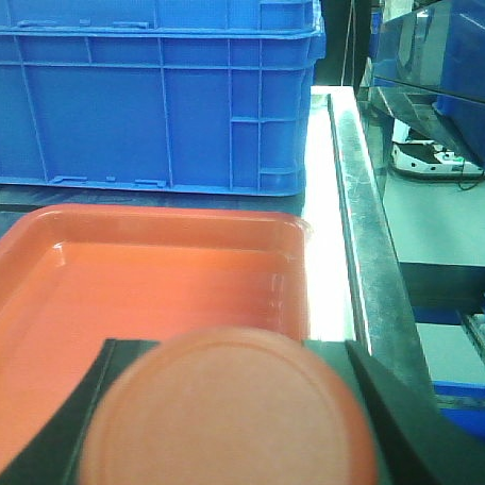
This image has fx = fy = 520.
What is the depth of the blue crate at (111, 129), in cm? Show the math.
Actual size ≈ 16.1 cm
Opposite edges: (108, 31), (114, 187)
Apparent size = sqrt((114 - 108)^2 + (187 - 31)^2) = 156 px
Distance from the camera = focal length * actual size / apparent size = 520 * 16.1 / 156 = 53.7 cm
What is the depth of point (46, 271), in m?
0.445
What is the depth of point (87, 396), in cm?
9.4
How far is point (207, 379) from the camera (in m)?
0.082
